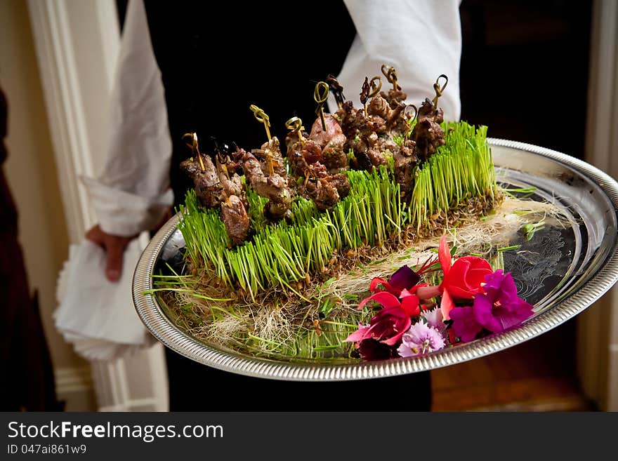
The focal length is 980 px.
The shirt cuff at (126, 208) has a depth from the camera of 1.25 metres.
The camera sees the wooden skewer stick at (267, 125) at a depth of 0.90 metres.
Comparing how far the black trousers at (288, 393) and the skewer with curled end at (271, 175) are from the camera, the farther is the black trousers.
